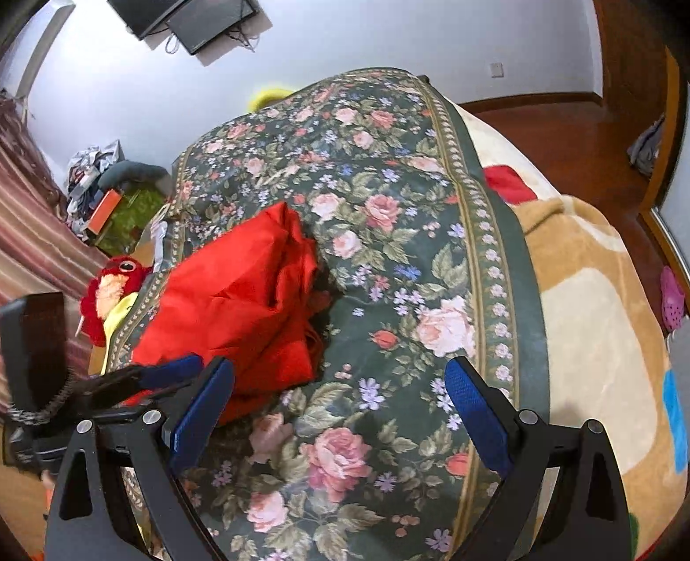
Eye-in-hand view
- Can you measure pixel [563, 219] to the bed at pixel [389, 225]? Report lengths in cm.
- around 20.6 cm
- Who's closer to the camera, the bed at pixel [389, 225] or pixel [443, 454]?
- pixel [443, 454]
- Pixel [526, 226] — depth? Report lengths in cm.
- around 22.8 cm
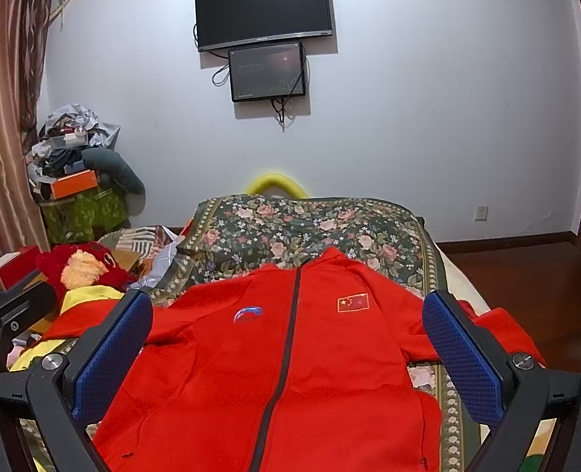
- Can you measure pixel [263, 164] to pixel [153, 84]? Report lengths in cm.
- around 83.8 cm
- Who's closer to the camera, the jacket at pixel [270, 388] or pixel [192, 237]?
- the jacket at pixel [270, 388]
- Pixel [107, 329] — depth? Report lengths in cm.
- around 8.6 cm
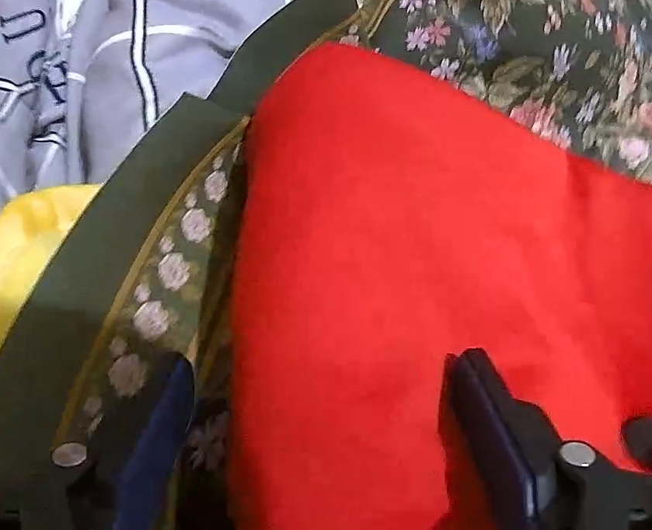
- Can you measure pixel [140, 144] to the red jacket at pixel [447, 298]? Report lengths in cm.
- around 10.0 cm
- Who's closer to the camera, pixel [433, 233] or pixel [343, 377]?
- pixel [343, 377]
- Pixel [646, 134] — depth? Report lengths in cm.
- around 33.8 cm
